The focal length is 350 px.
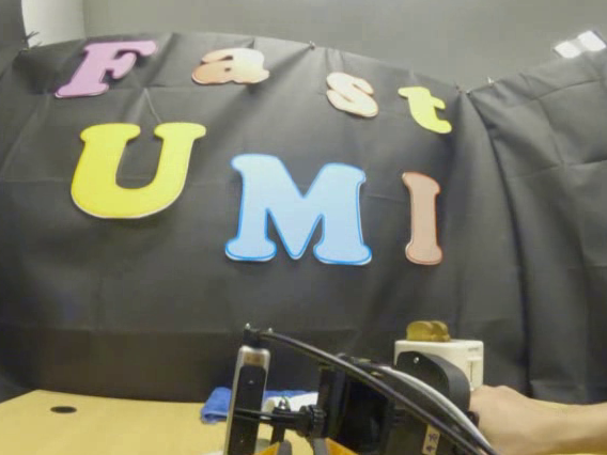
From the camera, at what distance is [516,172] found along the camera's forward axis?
1.082 metres

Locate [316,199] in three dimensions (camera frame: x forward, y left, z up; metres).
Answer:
(0.931, -0.036, 0.089)

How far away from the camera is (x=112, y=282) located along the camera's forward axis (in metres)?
0.710

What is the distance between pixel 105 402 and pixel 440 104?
1.651 metres

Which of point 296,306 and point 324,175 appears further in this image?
point 324,175

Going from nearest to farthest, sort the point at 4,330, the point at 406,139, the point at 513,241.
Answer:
the point at 4,330 → the point at 513,241 → the point at 406,139

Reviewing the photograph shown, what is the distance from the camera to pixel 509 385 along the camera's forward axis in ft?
2.673

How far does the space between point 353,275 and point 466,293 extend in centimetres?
41.2

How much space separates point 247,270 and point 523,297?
0.875 m

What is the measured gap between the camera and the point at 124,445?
0.372m

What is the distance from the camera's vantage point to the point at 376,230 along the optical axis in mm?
958

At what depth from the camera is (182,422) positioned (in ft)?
1.726

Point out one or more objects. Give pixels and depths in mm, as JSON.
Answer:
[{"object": "white box", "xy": [454, 352], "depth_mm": 627}]

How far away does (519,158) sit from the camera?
1.082 m

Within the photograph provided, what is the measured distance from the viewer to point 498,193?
1.112 metres

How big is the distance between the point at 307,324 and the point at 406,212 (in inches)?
19.60

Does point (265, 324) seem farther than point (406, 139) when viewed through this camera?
No

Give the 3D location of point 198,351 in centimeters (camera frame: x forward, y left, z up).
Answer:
(71.5, 24.8, -32.0)
